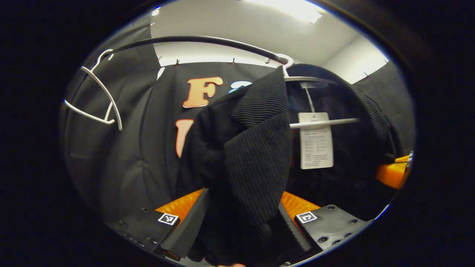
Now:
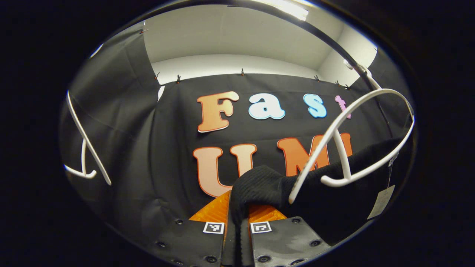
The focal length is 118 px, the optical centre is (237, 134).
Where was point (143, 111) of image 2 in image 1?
[143, 88]
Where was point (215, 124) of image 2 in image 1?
[197, 102]
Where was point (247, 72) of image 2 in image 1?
[238, 62]
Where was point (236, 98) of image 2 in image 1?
[220, 83]
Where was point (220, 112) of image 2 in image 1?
[203, 93]
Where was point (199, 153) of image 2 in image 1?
[180, 124]
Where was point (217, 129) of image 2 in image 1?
[198, 106]
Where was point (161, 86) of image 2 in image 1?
[162, 67]
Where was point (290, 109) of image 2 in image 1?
hidden
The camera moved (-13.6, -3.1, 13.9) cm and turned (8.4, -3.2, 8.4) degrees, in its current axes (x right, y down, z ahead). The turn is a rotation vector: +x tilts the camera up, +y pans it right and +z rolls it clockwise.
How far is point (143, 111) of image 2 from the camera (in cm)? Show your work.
In image 1: (143, 88)
Lens distortion: too large to triangulate
Depth by eye ~ 58.5 cm
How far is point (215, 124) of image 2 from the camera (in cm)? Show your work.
In image 1: (197, 102)
Lens distortion: too large to triangulate
Depth by eye ~ 70.6 cm
